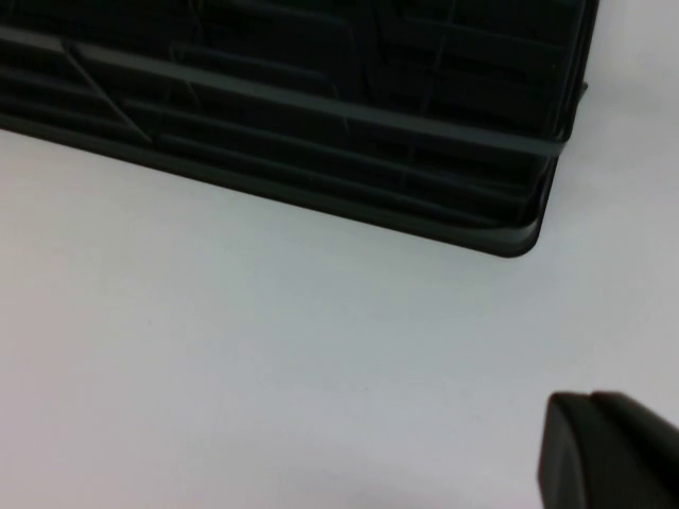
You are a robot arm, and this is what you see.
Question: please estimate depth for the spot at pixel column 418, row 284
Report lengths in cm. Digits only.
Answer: 36.1

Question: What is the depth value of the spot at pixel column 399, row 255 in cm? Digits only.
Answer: 36.6

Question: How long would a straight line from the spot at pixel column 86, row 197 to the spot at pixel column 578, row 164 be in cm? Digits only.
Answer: 29.0

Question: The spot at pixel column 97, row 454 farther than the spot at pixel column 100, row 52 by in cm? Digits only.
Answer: 8.8

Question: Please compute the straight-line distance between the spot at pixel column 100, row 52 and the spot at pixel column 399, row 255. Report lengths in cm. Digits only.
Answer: 18.4

